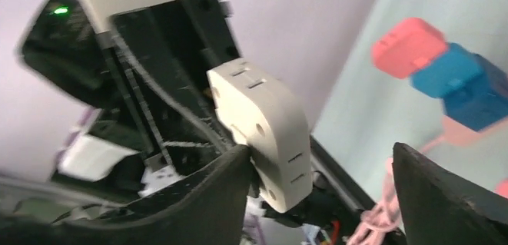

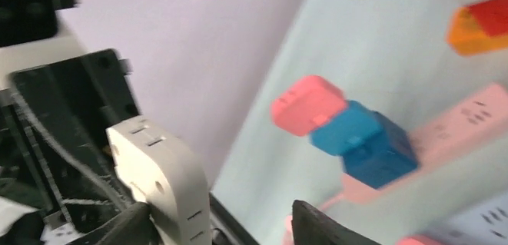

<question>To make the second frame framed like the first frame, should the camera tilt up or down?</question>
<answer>down</answer>
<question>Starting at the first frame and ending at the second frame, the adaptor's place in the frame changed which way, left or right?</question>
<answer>left</answer>
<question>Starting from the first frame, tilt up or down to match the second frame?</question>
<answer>up</answer>
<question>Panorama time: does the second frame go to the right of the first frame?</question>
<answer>yes</answer>
